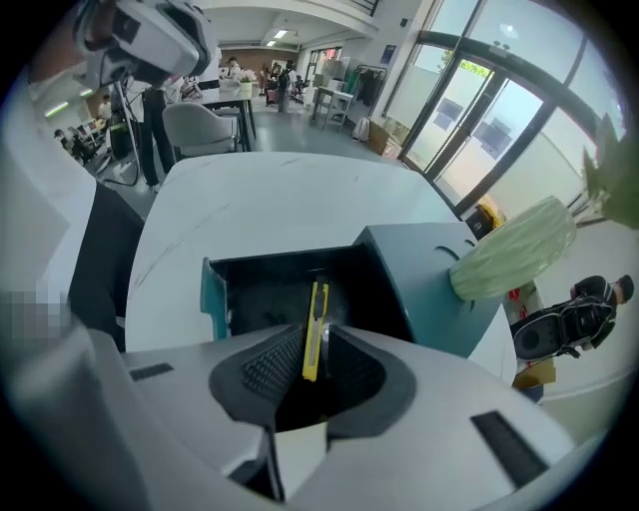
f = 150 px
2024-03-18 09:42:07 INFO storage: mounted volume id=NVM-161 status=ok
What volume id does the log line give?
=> NVM-161
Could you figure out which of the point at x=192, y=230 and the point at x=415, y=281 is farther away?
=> The point at x=192, y=230.
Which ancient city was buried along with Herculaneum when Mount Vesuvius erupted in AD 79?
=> Pompeii
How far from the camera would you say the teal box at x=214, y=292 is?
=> 10.7 cm.
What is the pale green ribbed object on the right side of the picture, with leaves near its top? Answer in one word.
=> Vase
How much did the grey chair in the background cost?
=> I can't tell the chair's price from a photo.
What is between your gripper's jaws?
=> A yellow utility knife
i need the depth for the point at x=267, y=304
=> 13.6 cm.
